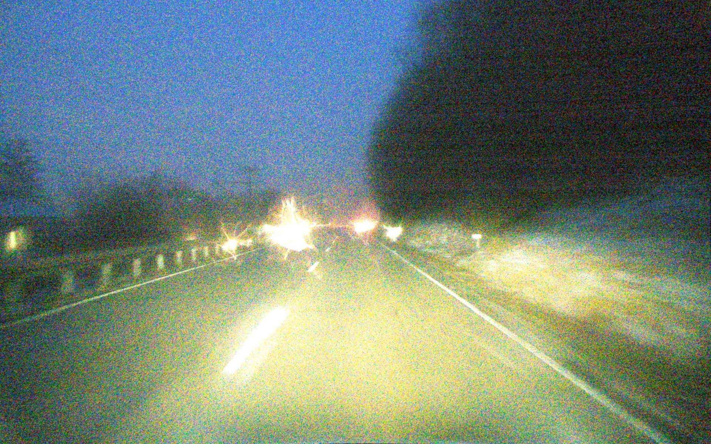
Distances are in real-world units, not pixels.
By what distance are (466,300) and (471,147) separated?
2202cm

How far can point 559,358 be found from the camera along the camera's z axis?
6.75 meters

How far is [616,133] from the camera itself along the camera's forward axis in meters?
14.5

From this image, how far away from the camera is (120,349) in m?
6.97

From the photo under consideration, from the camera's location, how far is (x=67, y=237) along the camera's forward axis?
130ft

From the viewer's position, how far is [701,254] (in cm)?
853

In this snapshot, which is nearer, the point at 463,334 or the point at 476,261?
the point at 463,334

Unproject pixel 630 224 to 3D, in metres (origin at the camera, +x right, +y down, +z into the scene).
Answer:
(5.10, 0.11, 11.32)

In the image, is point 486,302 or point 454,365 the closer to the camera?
point 454,365

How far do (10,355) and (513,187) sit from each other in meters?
24.6

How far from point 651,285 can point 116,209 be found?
1811 inches

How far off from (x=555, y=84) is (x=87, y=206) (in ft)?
112

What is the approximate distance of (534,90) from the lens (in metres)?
19.9

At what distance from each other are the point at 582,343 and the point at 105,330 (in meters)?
6.24

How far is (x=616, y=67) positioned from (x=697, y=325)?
9.44 m

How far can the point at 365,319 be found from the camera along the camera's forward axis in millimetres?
9320

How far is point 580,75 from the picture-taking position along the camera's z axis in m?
15.9

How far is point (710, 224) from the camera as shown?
9.18m

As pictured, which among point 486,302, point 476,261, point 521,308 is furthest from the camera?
point 476,261

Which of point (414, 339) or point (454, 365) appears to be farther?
point (414, 339)

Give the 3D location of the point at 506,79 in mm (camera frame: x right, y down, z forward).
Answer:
(5677, -5183, 23450)

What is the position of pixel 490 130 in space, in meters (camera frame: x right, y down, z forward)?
(5.80, -3.76, 26.81)

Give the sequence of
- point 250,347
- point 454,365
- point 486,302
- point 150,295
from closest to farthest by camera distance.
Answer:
point 454,365 < point 250,347 < point 486,302 < point 150,295
